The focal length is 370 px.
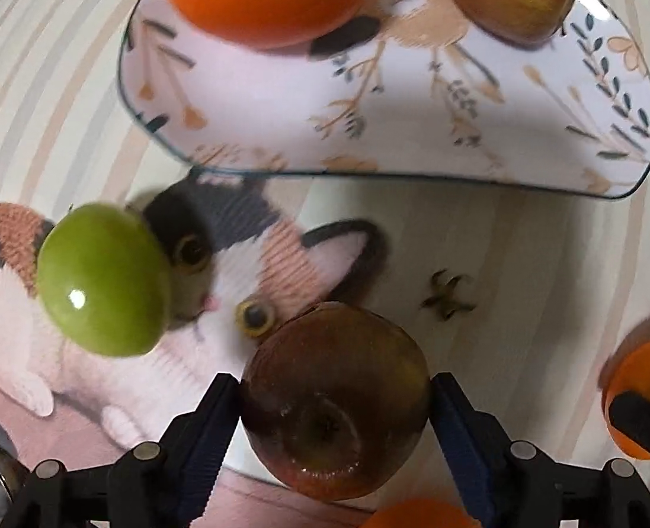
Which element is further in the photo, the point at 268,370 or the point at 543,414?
the point at 543,414

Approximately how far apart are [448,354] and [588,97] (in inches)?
6.23

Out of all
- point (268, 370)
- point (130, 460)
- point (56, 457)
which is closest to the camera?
point (130, 460)

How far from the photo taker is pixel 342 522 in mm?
143

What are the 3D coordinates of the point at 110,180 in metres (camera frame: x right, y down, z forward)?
(-0.103, -0.041, 0.150)

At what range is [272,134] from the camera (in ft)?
0.453

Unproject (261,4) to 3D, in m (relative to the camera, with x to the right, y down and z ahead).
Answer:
(-0.021, -0.086, 0.097)

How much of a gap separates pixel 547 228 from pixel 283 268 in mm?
123

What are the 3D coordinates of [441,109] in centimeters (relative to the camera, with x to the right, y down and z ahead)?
(5.1, -6.9, 14.4)

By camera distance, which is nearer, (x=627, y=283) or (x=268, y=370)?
(x=268, y=370)

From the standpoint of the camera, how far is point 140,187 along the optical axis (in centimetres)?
15.0

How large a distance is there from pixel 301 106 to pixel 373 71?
37mm

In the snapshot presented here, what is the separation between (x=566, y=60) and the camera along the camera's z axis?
14.4 cm

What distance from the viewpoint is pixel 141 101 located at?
0.407 feet

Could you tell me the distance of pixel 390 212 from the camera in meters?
0.149

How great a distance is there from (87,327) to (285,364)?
0.072 meters

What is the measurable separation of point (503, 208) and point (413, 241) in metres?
0.046

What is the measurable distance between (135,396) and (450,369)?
14.4 cm

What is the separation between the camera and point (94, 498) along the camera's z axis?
0.176 ft

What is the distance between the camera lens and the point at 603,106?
14.2 centimetres

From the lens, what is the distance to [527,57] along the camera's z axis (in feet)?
0.475

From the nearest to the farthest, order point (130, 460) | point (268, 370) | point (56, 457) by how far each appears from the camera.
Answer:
point (130, 460) < point (268, 370) < point (56, 457)

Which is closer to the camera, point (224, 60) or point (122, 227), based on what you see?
point (122, 227)
